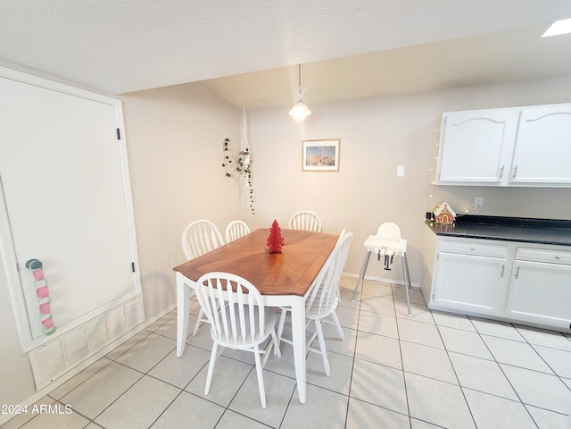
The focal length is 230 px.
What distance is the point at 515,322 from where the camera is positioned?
2160 millimetres

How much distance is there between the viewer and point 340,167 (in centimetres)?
302

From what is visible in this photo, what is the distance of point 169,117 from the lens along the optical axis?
232cm

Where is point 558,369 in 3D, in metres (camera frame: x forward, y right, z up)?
(1.68, 1.95, -1.11)

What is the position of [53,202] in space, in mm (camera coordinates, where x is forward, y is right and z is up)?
(1519, -1499, 78)

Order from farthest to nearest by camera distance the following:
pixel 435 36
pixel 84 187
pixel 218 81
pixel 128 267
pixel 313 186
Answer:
pixel 313 186
pixel 218 81
pixel 128 267
pixel 84 187
pixel 435 36

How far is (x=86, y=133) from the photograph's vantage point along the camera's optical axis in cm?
166

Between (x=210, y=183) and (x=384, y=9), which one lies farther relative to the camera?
(x=210, y=183)

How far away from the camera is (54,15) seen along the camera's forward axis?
0.93m

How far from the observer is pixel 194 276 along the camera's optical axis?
1.54 metres

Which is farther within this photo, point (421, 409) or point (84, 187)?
point (84, 187)

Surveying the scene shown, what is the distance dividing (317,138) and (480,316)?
2.61 metres

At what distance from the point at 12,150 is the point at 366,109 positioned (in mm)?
3052

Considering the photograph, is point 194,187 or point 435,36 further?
point 194,187

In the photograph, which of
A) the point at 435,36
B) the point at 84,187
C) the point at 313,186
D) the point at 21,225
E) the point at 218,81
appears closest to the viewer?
the point at 435,36

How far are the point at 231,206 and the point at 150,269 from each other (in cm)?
143

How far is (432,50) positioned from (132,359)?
3480mm

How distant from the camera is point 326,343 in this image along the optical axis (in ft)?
6.47

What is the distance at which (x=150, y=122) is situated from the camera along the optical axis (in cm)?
213

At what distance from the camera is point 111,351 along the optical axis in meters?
1.89

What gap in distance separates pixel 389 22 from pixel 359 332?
217 centimetres

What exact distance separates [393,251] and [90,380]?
8.89 feet

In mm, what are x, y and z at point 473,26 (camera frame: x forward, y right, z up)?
(1024, 820, 820)
